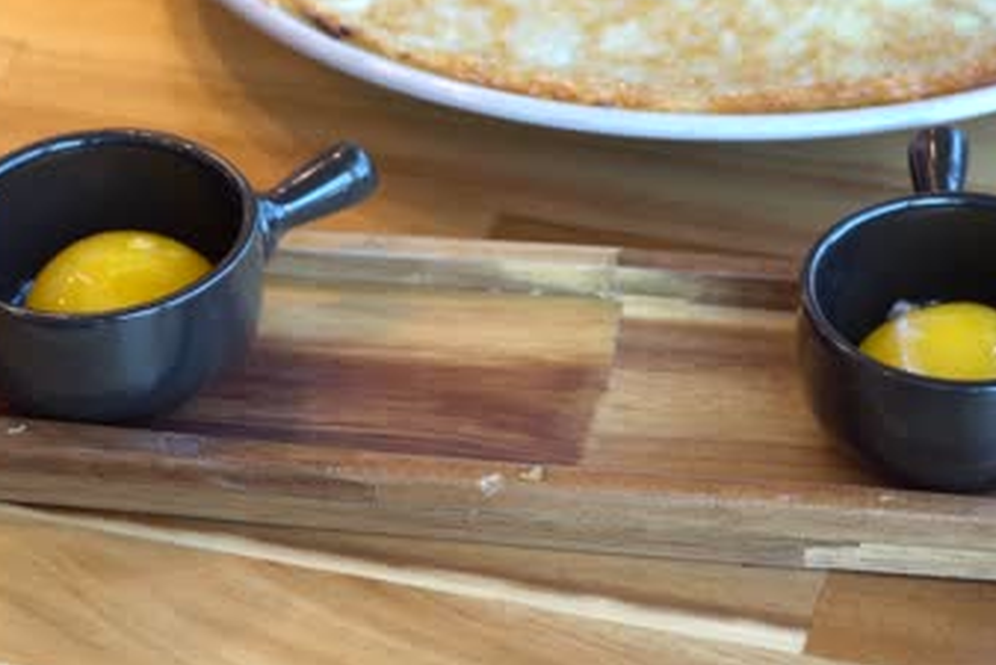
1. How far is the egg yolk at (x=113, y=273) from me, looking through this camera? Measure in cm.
56 centimetres
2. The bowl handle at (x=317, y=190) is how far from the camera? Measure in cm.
57 centimetres
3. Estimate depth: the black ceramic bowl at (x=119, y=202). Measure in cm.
58 centimetres
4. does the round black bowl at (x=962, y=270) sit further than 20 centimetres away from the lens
yes
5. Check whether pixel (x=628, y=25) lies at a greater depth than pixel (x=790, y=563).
yes
